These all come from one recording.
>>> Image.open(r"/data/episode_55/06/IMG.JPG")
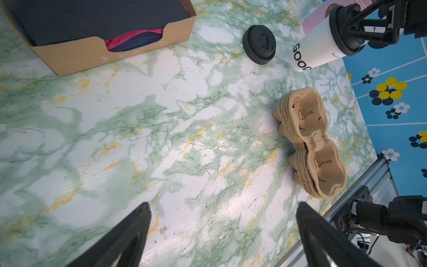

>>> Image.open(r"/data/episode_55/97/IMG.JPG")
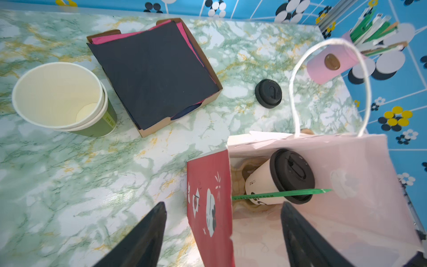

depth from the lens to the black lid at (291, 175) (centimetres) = 25.0
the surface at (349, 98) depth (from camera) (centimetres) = 66.0
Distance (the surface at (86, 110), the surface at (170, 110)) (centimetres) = 15.0
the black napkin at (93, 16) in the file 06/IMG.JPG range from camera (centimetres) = 18.5
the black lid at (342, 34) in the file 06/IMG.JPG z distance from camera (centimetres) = 26.1
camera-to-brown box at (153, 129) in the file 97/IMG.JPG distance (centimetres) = 32.0
